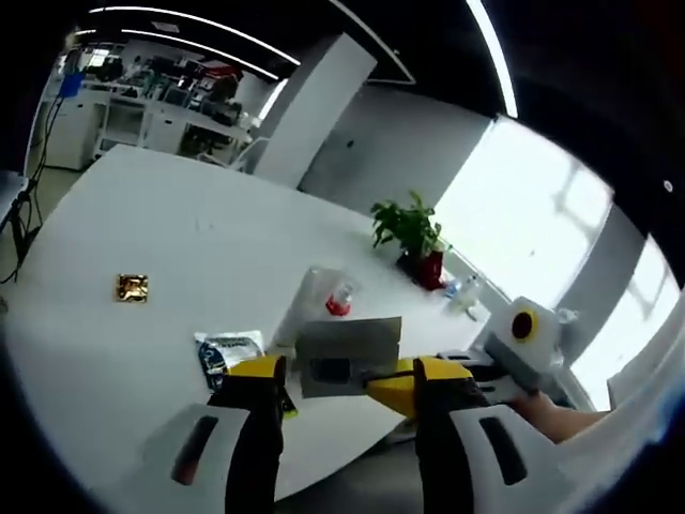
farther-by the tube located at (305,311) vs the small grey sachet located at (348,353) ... 173 millimeters
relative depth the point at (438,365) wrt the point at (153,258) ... -232 millimeters
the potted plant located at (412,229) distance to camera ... 1004 millimeters
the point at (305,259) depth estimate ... 674 millimeters
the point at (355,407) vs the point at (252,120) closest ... the point at (355,407)
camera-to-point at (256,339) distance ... 343 millimeters
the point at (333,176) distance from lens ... 3436 millimeters
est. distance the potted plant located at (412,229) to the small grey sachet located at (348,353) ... 943 millimeters
